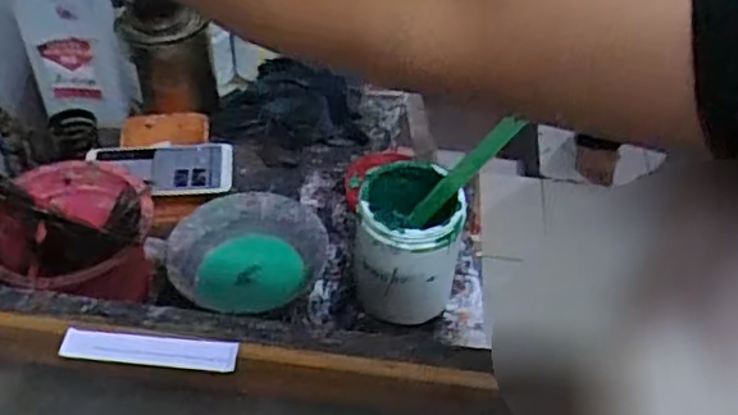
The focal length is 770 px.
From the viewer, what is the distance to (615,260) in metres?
1.495

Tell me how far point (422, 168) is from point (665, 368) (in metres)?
1.005

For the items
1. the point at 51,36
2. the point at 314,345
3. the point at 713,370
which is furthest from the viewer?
the point at 713,370

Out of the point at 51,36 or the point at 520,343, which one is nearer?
the point at 51,36

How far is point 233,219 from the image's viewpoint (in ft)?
2.602

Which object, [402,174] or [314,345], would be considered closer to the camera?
[314,345]

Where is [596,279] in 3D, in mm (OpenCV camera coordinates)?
(446, 142, 1505)

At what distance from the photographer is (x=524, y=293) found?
4.820 ft

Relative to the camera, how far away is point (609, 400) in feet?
4.913

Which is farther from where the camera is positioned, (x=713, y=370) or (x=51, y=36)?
(x=713, y=370)

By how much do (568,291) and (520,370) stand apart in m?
0.183

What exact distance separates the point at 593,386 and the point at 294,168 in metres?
0.889

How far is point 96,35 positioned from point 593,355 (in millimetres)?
1152

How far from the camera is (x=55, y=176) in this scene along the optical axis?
72.9 cm

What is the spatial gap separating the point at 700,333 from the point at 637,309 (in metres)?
0.127

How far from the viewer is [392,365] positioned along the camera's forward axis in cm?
56.8

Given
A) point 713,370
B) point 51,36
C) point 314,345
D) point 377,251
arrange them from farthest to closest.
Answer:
point 713,370, point 51,36, point 377,251, point 314,345

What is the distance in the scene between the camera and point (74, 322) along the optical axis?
0.576 meters

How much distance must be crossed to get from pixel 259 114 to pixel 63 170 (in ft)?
0.904

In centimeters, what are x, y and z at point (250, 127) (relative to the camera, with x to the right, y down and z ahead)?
(-14.7, -9.9, 95.2)

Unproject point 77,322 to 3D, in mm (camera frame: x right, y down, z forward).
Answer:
(-218, 86, 574)

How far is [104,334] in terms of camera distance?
1.864 ft

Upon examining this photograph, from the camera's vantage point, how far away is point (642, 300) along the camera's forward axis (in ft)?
5.117
